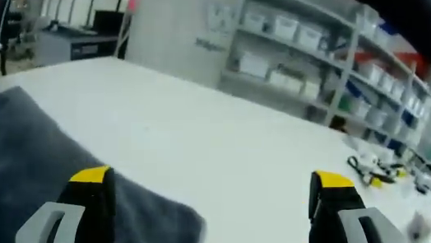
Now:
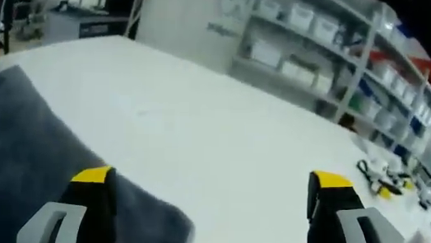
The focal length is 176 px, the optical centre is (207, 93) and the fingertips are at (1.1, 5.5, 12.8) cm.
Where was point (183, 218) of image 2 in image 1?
[197, 217]
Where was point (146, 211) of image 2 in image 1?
[163, 212]
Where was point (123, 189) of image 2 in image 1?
[138, 193]
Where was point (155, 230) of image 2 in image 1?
[173, 228]
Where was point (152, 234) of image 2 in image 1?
[171, 231]
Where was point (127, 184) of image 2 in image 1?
[142, 190]
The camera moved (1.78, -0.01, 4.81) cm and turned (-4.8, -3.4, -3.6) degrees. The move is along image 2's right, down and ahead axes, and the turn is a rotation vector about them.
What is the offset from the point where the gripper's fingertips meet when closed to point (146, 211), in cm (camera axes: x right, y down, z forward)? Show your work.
Same point in image 1: (163, 212)
Lens distortion: too large to triangulate
Depth ≈ 18.8 cm
Right of the camera ≈ -8.3 cm
Down from the camera ≈ 16.1 cm
From the fingertips = (right, down, depth) − fingertips = (-8.3, 16.1, 18.8) − (1.1, 5.5, 12.8) = (-9.4, 10.6, 6.0) cm
Is that point where the fingertips would close? no
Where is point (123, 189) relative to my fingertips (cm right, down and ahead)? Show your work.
Same point in image 1: (138, 193)
Lens distortion: too large to triangulate
Depth ≈ 20.5 cm
Right of the camera ≈ -12.1 cm
Down from the camera ≈ 13.9 cm
From the fingertips = (right, down, depth) − fingertips = (-12.1, 13.9, 20.5) − (1.1, 5.5, 12.8) = (-13.2, 8.4, 7.7) cm
Is that point where the fingertips would close? no
